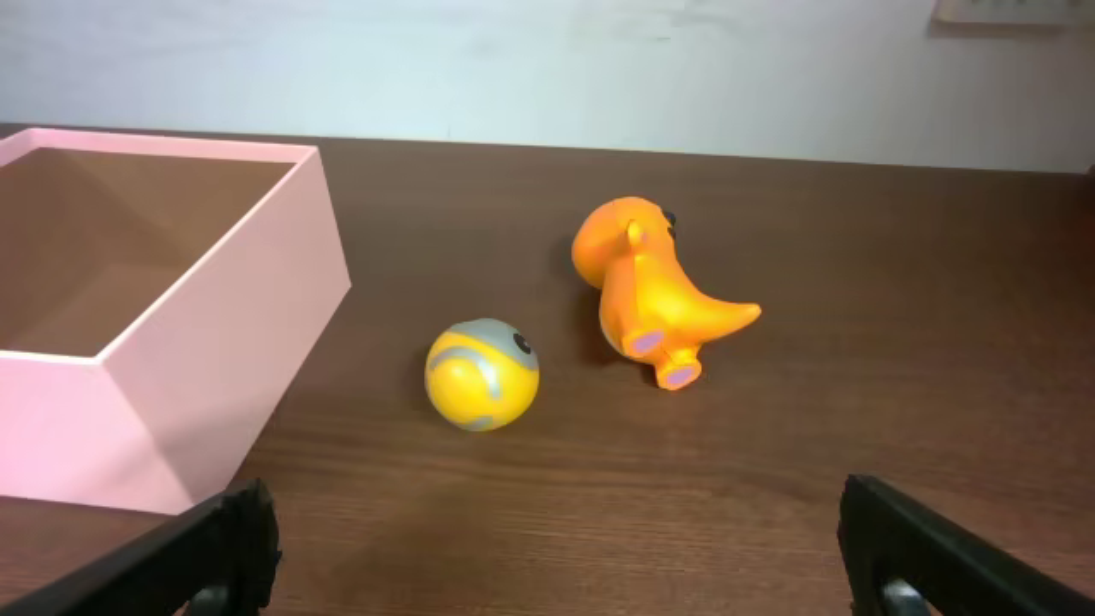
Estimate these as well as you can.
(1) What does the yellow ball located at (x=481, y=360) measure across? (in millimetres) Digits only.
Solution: 58
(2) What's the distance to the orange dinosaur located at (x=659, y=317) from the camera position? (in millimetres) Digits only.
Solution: 307
